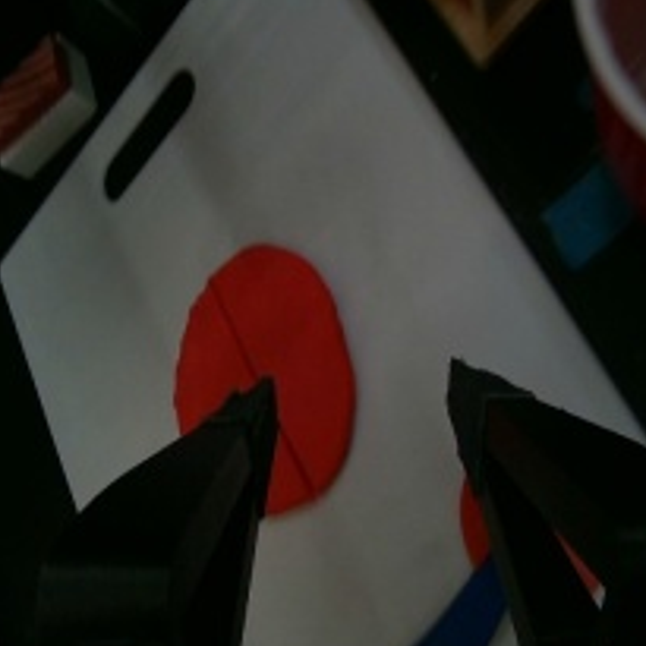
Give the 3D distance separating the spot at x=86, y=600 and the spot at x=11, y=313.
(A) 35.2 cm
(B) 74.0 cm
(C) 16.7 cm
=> A
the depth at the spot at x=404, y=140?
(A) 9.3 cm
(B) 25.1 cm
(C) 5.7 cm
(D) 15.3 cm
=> B
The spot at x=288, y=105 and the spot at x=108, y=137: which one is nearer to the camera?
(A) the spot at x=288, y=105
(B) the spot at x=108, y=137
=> A
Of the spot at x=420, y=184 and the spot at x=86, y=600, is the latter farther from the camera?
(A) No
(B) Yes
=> A
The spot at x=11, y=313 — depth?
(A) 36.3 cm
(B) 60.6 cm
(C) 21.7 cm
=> A
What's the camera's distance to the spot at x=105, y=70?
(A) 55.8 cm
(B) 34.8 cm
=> B
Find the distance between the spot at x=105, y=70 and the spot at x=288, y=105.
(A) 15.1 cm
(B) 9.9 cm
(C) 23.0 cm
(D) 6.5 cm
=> A
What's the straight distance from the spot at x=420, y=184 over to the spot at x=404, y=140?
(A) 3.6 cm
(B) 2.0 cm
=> B
